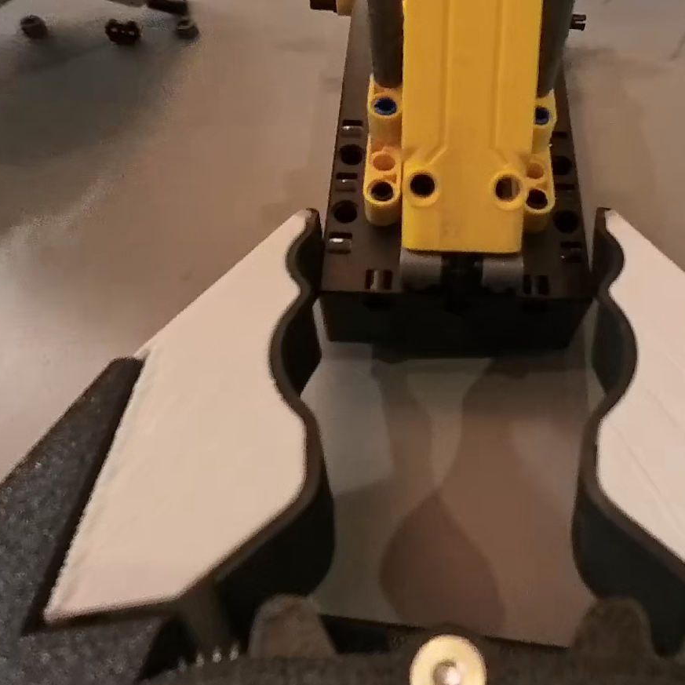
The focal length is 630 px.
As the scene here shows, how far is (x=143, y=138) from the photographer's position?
8.03 inches

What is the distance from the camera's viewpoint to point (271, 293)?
4.26 inches

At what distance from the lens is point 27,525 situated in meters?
0.079

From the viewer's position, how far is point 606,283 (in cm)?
11.5

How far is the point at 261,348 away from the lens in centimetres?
9.7

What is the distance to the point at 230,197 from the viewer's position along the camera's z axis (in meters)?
0.188

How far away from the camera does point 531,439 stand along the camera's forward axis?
0.140m

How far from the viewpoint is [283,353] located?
0.097m

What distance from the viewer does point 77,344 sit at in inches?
6.82

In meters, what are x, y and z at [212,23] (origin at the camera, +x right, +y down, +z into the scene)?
(-0.044, -0.115, 0.226)
